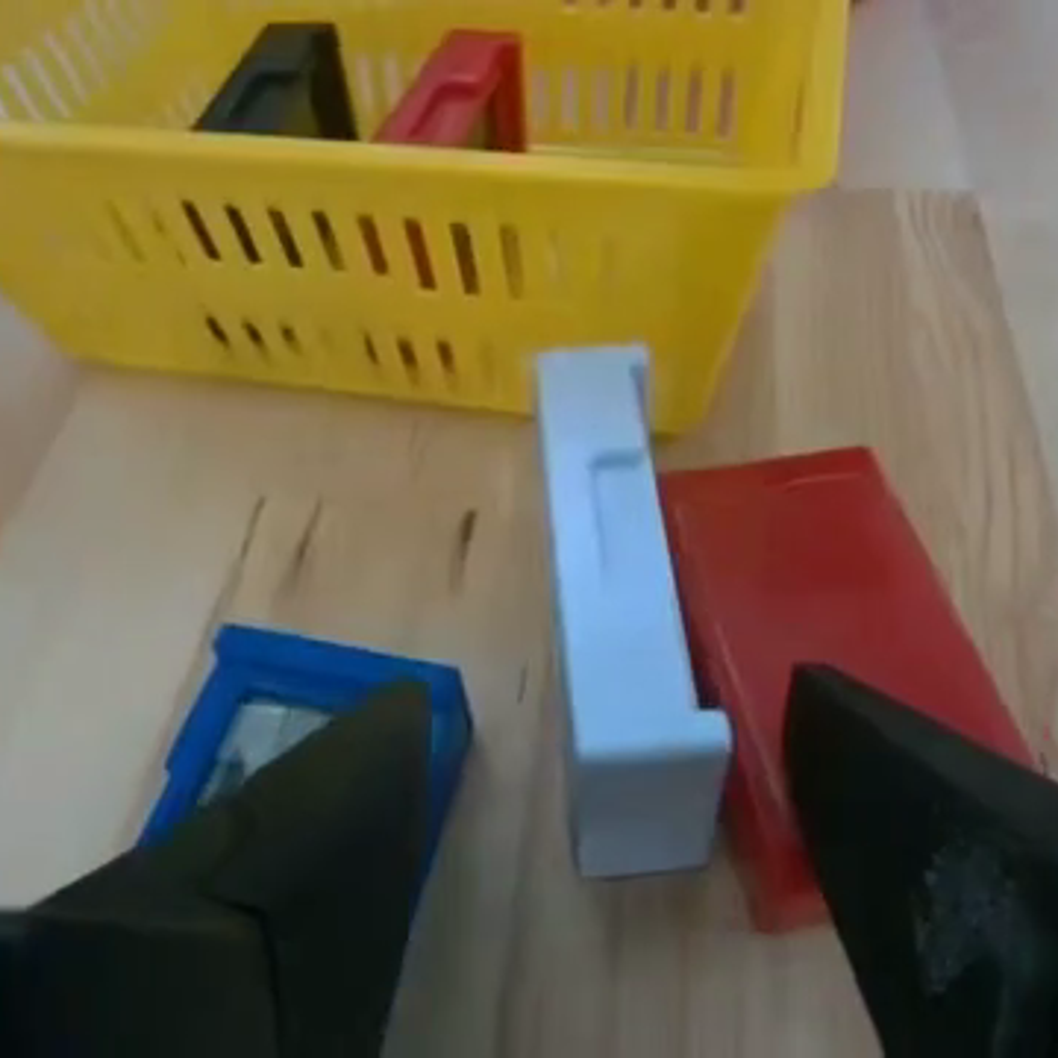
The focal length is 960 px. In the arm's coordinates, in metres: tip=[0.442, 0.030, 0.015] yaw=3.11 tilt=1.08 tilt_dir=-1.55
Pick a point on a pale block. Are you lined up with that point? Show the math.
Pale block: pixel (621, 601)
Spot straight below the gripper: (620, 704)
Gap right in the image ≈ 0.001 m
Gap up in the image ≈ 0.007 m
Image right, in the arm's axes = (cos(yaw), sin(yaw)) = (cos(3.11), sin(3.11)) = (-1.000, 0.032)
Image up, in the arm's axes = (-sin(yaw), cos(yaw)) = (-0.032, -1.000)
Move = gap right × image right + gap up × image up = 0.001 × (-1.000, 0.032) + 0.007 × (-0.032, -1.000) = (-0.001, -0.007) m
New position = tip + move = (0.442, 0.030) + (-0.001, -0.007) = (0.441, 0.023) m
Distance to move = √((-0.001)² + (-0.007)²) = 0.007 m
Lined up (within 0.02 m)? 0.007 < 0.02, so yes
